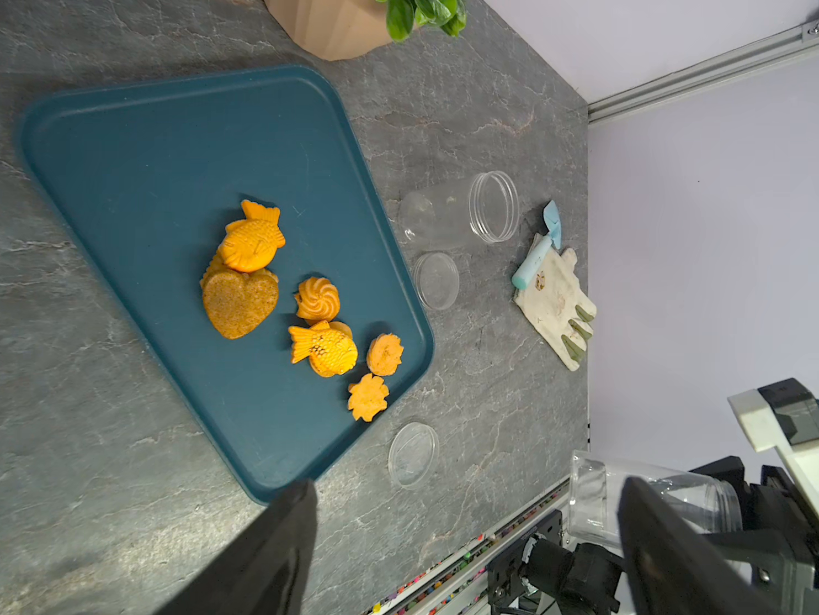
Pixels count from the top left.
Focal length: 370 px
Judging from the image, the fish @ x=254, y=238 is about 5.4 cm long.
